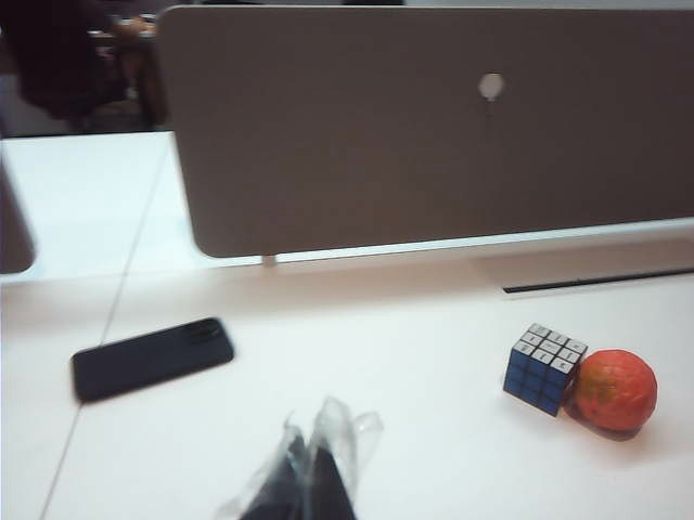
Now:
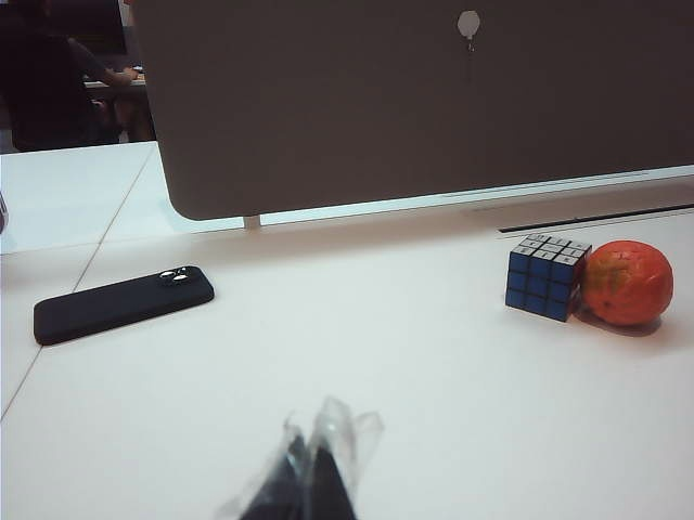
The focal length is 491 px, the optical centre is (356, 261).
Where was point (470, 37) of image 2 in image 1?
[491, 98]
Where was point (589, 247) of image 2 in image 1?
[585, 350]
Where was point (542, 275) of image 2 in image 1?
[539, 375]
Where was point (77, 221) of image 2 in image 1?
[100, 241]
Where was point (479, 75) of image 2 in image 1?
[499, 135]
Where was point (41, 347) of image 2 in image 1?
[80, 406]
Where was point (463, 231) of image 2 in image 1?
[469, 287]
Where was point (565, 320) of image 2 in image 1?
[555, 414]
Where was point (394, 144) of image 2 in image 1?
[410, 196]
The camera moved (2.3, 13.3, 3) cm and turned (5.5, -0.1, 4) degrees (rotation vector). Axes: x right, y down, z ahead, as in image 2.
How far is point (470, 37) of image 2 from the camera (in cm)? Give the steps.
Match in image 1: (491, 98)
Lens distortion: small
Without the rotation = (491, 98) rotated by (-5.5, 0.1, -4) degrees = (478, 140)
Shift in y = 140 - 37 = 103 px
Pixels from centre = 140 - 261 = -121 px
Depth = (focal length · move down - pixels from centre · move ahead) / shift = (491 · 13.3 - (-121) · 3) / 103 = (6530.3 - (-363)) / 103 = 6893.3 / 103 = 66.9 cm
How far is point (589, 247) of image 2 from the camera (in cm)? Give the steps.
Match in image 1: (585, 350)
Lens distortion: small
Without the rotation = (585, 350) rotated by (-5.5, 0.1, -4) degrees = (598, 383)
Shift in y = 383 - 247 = 136 px
Pixels from centre = 383 - 261 = 122 px
Depth = (focal length · move down - pixels from centre · move ahead) / shift = (491 · 13.3 - 122 · 3) / 136 = (6530.3 - 366) / 136 = 6164.3 / 136 = 45.3 cm
